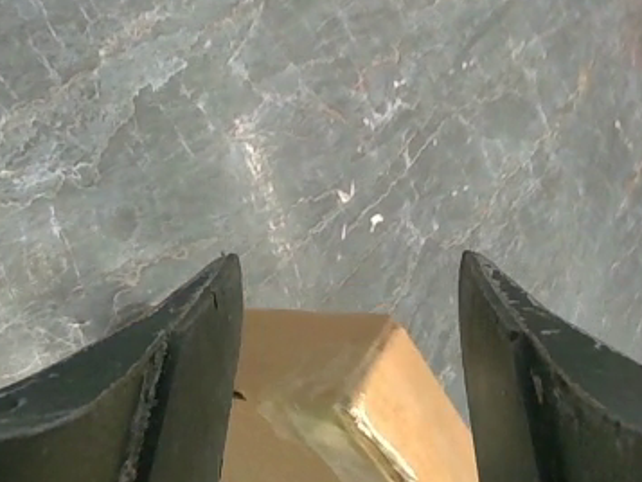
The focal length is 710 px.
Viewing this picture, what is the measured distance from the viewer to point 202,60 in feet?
0.992

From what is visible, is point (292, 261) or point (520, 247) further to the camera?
point (520, 247)

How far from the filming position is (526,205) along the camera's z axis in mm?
452

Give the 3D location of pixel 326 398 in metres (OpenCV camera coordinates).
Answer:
(0.002, 0.040, 0.184)

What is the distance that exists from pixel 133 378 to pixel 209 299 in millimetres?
32

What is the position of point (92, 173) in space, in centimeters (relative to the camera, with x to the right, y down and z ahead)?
(-8.8, -2.6, 27.5)

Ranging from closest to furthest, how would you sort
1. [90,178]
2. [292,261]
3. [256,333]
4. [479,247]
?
[256,333], [90,178], [292,261], [479,247]

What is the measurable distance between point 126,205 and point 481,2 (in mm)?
259

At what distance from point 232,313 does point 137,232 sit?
6.31 inches

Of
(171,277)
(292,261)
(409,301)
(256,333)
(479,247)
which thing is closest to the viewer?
(256,333)

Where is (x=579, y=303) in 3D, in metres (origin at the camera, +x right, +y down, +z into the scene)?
(0.183, 0.044, 0.493)

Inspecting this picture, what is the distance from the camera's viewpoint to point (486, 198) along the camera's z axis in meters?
0.426

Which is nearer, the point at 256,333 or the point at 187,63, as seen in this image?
the point at 256,333

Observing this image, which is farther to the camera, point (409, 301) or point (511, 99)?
point (511, 99)

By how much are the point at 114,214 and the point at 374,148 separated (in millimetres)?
144

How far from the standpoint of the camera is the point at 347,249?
0.357 metres

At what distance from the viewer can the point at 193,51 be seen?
0.299 m

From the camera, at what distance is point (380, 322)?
7.78 inches

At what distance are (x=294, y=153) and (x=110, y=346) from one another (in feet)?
0.797

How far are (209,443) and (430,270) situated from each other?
11.37 inches

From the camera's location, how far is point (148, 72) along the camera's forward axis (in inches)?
11.30

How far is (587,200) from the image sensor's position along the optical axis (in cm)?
49.9

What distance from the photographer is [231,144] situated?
1.025 ft
